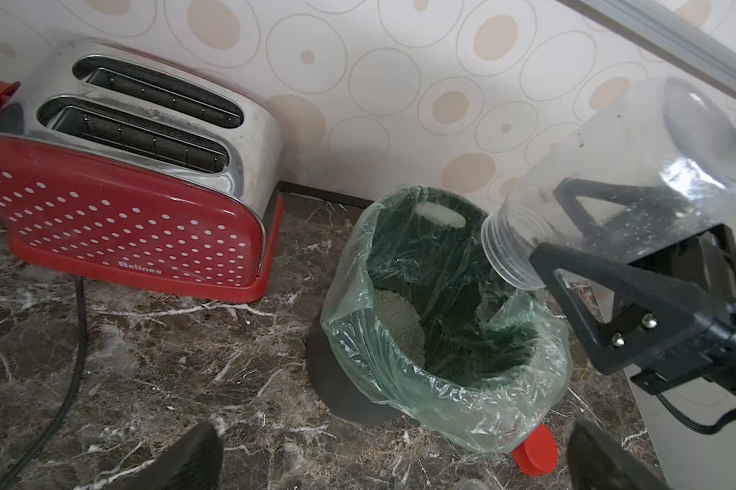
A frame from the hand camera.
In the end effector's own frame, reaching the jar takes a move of 10.7 cm right, 4.2 cm up and 9.3 cm forward.
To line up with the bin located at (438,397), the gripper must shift right.
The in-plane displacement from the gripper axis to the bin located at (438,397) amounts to 3.5 cm right and 12.8 cm down.
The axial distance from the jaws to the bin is 12.6 cm.
